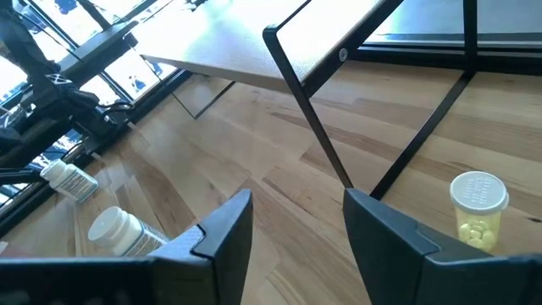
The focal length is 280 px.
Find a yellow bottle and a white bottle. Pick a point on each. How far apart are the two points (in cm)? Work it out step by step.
Yellow bottle: pixel (478, 194), depth ≈ 15.8 cm
White bottle: pixel (72, 182), depth ≈ 50.1 cm
Gap in the image plane ≈ 49.3 cm
Depth gap = 50.1 - 15.8 = 34.3 cm
Distance = sqrt(gap in the image plane^2 + depth gap^2) = sqrt(49.3^2 + 34.3^2) = 60.1 cm
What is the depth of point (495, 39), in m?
0.299
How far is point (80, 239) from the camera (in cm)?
44.7
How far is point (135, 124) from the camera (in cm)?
68.7
